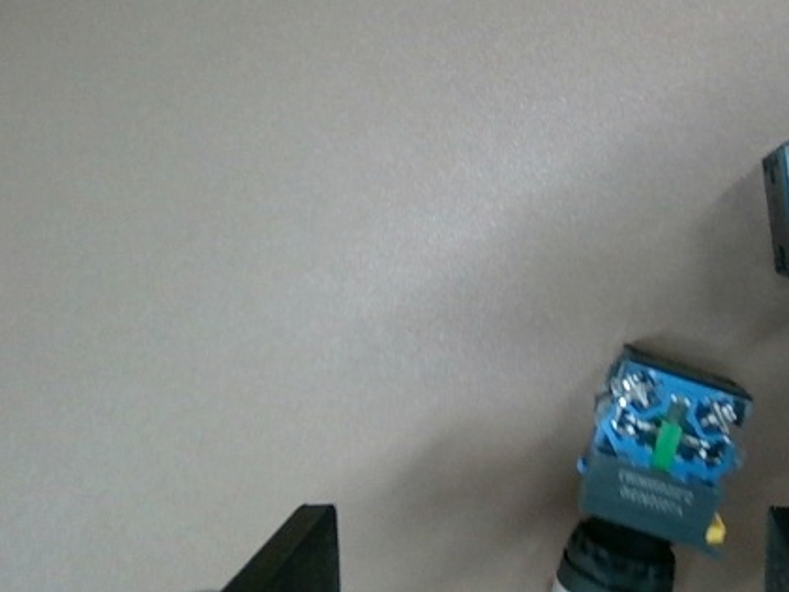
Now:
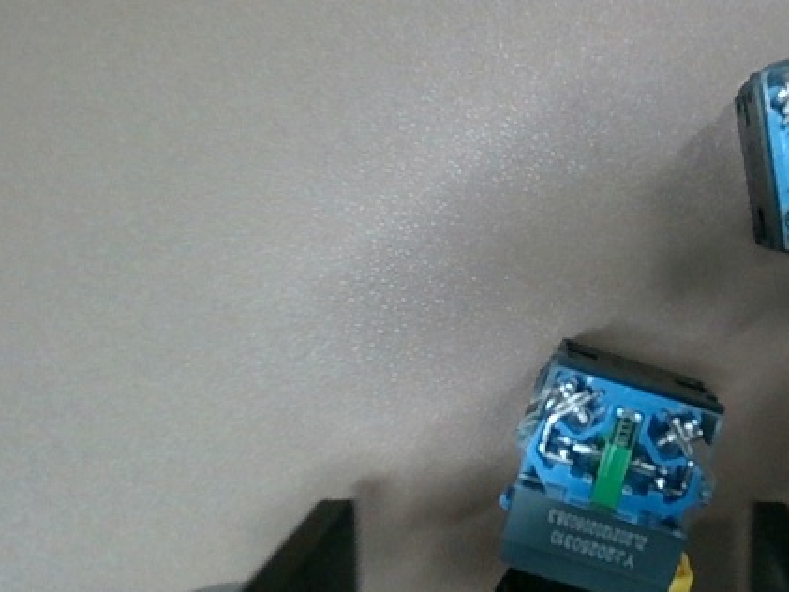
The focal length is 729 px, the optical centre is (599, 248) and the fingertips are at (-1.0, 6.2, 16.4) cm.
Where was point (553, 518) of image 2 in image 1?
[622, 478]
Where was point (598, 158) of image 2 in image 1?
[654, 202]
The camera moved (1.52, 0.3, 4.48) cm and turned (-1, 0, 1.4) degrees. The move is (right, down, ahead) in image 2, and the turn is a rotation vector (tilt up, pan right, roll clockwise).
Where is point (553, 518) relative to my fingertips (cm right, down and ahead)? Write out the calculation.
Match in image 1: (622, 478)
Lens distortion: small
Corrected for the turn = (622, 478) rotated by (1, 0, -1.4) degrees = (627, 463)
Disparity in x = 627 - 553 = 74 px
Pixels from centre = 627 - 599 = 28 px
Depth = (focal length * move right - pixels from centre * move ahead) / disparity = (729 * 1.52 - 28 * 4.48) / 74 = (1108.08 - 125.44) / 74 = 982.64 / 74 = 13.3 cm
Right of the camera = (x - centre x) * depth / focal length = (553 - 599) * 13.3 / 729 = -0.8 cm
Down from the camera = (y - centre y) * depth / focal length = (518 - 248) * 13.3 / 729 = 4.9 cm
From the fingertips = (right, down, depth) - fingertips = (-0.8, 4.9, 13.3) - (-1.0, 6.2, 16.4) = (0.2, -1.3, -3.1) cm
Between the fingers? maybe
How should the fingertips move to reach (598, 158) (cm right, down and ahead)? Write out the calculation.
Match in image 1: (654, 202)
Lens distortion: small
Corrected for the turn = (654, 202) rotated by (1, 0, -1.4) degrees = (653, 188)
Disparity in x = 653 - 598 = 55 px
Pixels from centre = 653 - 599 = 54 px
Depth = (focal length * move right - pixels from centre * move ahead) / disparity = (729 * 1.52 - 54 * 4.48) / 55 = (1108.08 - 241.92) / 55 = 866.16 / 55 = 15.7 cm
Right of the camera = (x - centre x) * depth / focal length = (598 - 599) * 15.7 / 729 = 0.0 cm
Down from the camera = (y - centre y) * depth / focal length = (158 - 248) * 15.7 / 729 = -1.9 cm
From the fingertips = (right, down, depth) - fingertips = (0.0, -1.9, 15.7) - (-1.0, 6.2, 16.4) = (1.0, -8.1, -0.7) cm
Between the fingers? no
